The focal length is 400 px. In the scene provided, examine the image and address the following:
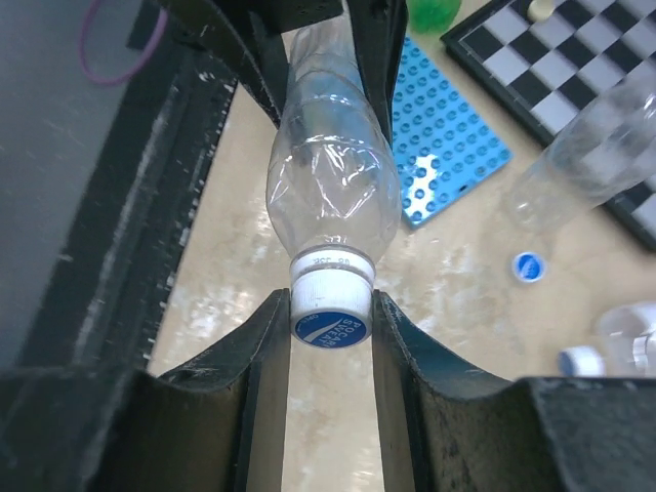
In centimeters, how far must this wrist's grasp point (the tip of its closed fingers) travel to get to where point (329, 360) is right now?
23.0

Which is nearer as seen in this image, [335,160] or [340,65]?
[335,160]

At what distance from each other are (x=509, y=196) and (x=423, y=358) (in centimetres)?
35.3

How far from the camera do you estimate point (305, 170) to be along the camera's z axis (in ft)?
0.516

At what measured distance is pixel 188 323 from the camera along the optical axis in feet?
1.230

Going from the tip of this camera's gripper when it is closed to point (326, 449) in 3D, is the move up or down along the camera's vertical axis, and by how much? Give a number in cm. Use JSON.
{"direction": "down", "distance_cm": 15.3}

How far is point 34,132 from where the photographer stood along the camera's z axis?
40.6 centimetres

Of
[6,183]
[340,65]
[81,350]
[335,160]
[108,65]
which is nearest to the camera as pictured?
[335,160]

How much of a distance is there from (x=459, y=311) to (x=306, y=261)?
0.900ft

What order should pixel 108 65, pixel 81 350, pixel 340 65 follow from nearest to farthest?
pixel 340 65, pixel 81 350, pixel 108 65

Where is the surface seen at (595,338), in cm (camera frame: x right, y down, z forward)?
(24.5, 8.2, 37.8)

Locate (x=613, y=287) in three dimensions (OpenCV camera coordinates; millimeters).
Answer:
(271, 34, 389)

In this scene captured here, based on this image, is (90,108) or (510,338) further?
(90,108)

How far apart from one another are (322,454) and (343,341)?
0.246 m

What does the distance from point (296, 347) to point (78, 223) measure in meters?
0.383

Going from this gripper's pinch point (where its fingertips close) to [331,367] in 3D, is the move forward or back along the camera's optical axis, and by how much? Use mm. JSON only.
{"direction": "forward", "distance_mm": 214}

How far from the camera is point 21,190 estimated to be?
0.392 meters

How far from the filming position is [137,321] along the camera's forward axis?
1.214ft

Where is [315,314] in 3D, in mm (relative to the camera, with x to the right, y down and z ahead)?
(-6, 18, 118)

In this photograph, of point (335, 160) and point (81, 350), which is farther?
point (81, 350)

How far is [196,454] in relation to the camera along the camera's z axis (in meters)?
0.030

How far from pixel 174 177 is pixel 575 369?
1.319ft

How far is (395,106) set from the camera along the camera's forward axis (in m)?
0.408

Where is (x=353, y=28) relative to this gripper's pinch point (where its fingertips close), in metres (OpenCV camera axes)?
(0.009, -0.115, 0.024)

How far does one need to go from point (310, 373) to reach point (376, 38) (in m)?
0.156

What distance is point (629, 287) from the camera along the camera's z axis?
389mm

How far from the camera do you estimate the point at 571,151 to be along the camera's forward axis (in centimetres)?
28.8
